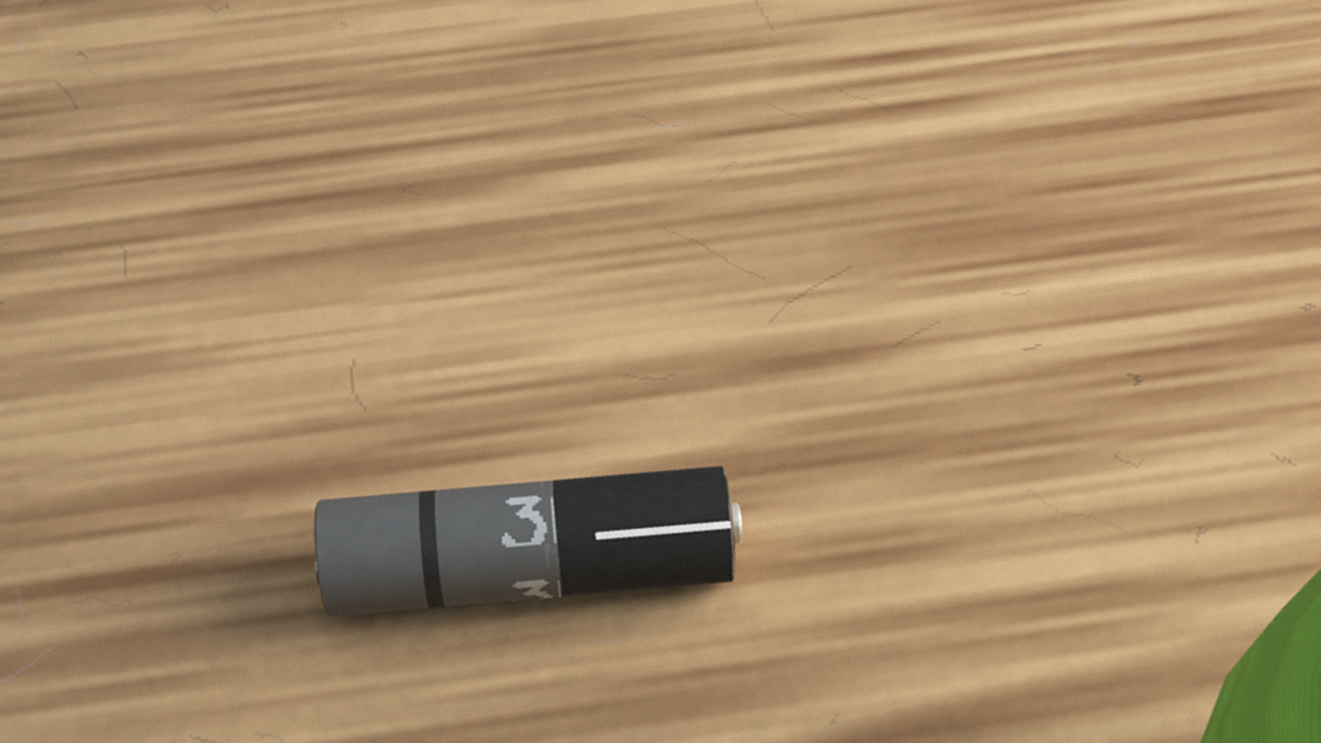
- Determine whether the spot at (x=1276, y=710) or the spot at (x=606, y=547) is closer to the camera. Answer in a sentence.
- It looks like the spot at (x=1276, y=710) is nearer.
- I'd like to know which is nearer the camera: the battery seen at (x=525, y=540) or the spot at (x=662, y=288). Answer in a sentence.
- The battery seen at (x=525, y=540) is nearer the lens.
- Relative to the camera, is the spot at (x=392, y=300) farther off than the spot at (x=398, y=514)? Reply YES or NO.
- YES
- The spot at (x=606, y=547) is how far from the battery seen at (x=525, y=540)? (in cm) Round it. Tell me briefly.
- Around 1 cm, point to point.
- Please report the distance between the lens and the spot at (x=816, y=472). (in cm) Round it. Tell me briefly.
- Somewhere near 29 cm.
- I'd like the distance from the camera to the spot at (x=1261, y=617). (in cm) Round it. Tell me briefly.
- Somewhere near 28 cm.
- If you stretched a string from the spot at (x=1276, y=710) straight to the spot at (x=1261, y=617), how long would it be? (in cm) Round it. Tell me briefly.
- Looks like 7 cm.
